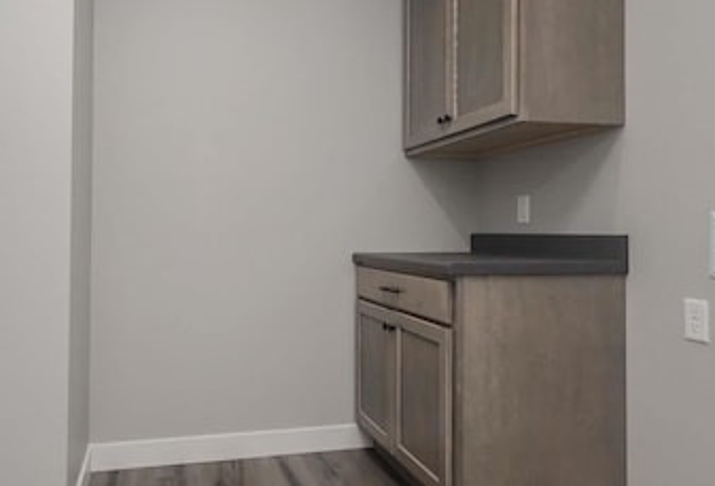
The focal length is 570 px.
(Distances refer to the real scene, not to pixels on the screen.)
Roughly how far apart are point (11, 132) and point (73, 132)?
0.17 meters

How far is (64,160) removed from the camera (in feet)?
5.00

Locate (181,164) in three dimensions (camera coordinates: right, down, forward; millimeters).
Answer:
(-756, -332, 2322)

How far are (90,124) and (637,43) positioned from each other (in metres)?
1.90

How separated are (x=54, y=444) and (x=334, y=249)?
1.44m

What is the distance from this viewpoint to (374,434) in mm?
2316

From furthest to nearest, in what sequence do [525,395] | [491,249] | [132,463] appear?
1. [491,249]
2. [132,463]
3. [525,395]

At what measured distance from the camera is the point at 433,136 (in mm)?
2377

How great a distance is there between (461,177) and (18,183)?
1.95 metres

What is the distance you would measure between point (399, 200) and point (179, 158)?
3.35 feet

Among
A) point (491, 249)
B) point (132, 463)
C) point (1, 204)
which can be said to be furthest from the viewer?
point (491, 249)

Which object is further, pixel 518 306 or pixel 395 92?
pixel 395 92

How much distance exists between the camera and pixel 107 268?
2.20m

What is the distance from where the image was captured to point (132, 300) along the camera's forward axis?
2233mm

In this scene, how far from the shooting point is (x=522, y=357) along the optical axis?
6.06ft

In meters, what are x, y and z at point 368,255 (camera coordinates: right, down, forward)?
(0.02, 0.06, 2.45)

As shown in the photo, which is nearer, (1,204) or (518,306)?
(1,204)

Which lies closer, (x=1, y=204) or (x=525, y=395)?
(x=1, y=204)

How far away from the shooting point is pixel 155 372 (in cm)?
225

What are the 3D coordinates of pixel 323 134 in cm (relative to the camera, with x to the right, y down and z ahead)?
(-17, -48, 257)

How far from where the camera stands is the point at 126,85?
2.24 m

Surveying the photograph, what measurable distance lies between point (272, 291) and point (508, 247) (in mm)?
1007

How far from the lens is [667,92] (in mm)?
1860
